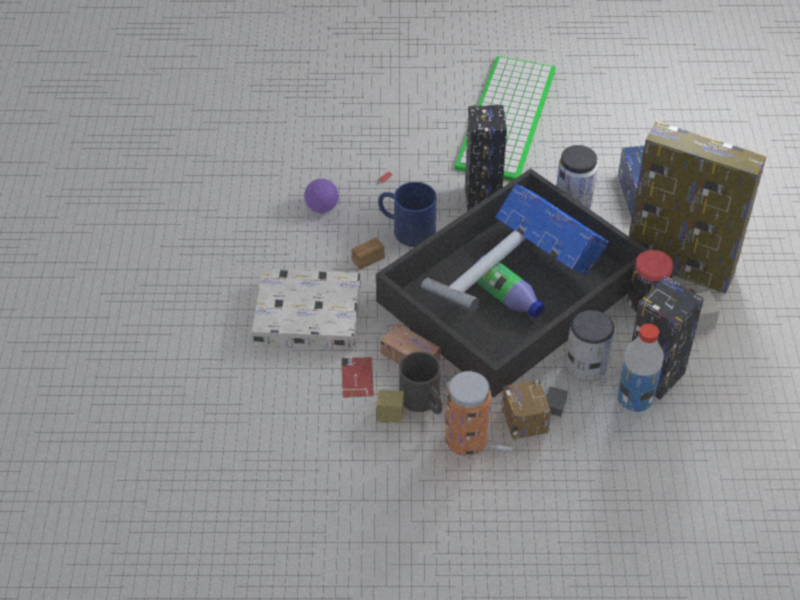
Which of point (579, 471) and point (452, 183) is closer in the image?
point (579, 471)

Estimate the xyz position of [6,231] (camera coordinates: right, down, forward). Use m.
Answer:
(-0.751, -0.131, 2.605)

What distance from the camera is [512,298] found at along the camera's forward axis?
2.429 metres

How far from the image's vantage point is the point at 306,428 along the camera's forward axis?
90.52 inches

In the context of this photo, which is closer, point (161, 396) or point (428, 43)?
point (161, 396)

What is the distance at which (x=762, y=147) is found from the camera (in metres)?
2.754

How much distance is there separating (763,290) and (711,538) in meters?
0.551

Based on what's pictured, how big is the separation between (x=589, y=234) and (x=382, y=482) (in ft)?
1.911

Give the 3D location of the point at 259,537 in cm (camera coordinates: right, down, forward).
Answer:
(-22.2, 37.6, 216.0)

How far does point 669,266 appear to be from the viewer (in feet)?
7.854

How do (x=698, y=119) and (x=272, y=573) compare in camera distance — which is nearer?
(x=272, y=573)

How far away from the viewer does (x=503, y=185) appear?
268.4cm

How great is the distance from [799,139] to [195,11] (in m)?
1.338

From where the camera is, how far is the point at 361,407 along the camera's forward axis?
232.8 cm

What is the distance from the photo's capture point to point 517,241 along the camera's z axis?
2.487 metres

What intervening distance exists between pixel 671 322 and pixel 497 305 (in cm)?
38.4

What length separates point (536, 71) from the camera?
288.7 cm
